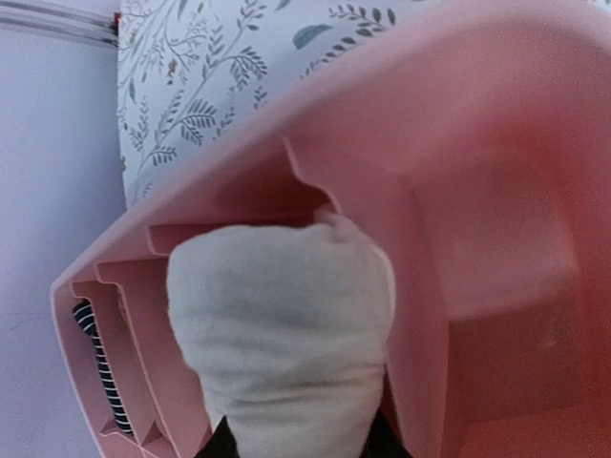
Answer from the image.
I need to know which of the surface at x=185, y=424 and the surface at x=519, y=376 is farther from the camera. The surface at x=185, y=424
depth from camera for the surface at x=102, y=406 184 mm
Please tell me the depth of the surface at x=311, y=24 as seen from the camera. 146 mm
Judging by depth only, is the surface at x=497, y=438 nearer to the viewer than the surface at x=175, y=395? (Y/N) Y
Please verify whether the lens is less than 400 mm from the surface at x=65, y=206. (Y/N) Y
